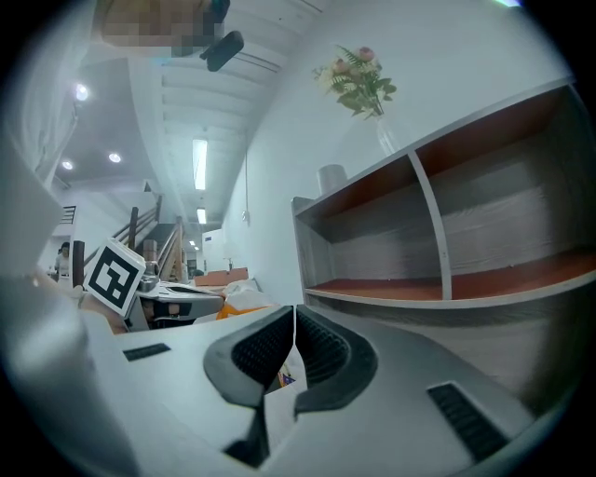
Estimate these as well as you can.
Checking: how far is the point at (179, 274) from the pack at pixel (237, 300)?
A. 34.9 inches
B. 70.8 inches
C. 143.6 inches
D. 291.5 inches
C. 143.6 inches
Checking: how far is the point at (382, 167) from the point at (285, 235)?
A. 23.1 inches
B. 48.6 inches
A. 23.1 inches
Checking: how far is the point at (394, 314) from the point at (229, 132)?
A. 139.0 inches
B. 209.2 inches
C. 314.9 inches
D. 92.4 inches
D. 92.4 inches
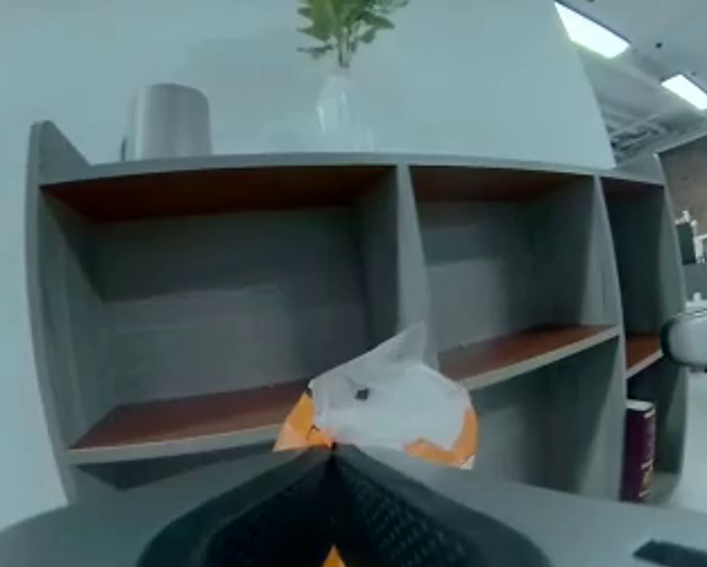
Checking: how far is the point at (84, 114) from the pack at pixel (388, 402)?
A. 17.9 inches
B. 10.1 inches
A. 17.9 inches
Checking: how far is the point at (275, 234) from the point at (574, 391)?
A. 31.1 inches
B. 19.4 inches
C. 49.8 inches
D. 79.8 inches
B. 19.4 inches
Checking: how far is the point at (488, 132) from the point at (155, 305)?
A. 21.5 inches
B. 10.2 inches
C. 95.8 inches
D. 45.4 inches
A. 21.5 inches
